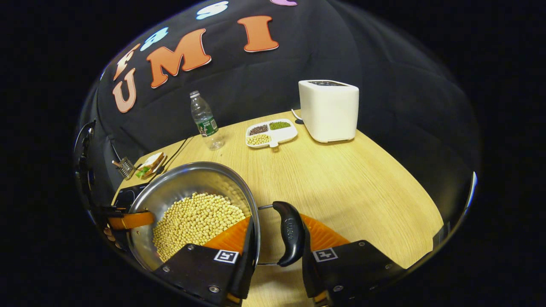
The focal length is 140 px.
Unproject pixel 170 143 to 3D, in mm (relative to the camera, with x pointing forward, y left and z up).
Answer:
(625, 599, 91)

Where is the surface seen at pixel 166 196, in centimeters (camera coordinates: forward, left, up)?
(20.2, 22.0, -9.3)

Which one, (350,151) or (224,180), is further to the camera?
(350,151)

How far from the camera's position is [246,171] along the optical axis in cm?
30.2

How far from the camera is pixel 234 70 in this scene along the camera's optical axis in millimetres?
481

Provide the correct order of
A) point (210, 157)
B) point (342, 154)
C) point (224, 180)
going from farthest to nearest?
point (210, 157) → point (342, 154) → point (224, 180)

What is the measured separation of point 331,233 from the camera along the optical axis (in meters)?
0.09

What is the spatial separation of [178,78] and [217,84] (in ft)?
0.74

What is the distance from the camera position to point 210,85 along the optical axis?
50.2 cm

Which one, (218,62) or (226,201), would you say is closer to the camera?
(226,201)

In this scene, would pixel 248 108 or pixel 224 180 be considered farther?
pixel 248 108

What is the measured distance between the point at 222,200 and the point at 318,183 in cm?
17.2

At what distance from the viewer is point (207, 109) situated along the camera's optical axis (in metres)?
0.35

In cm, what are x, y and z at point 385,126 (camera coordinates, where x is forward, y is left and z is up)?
(49.2, -55.6, 17.1)

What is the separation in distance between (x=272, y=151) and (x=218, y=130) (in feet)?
0.67

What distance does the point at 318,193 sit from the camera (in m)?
0.21

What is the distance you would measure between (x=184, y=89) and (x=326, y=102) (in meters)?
0.64

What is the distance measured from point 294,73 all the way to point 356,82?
1.200ft

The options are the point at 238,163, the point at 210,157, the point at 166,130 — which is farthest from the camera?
the point at 166,130

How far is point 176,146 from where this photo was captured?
532 millimetres

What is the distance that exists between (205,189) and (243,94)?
528 mm

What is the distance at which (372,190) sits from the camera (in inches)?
7.31

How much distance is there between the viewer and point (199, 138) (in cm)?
54.5
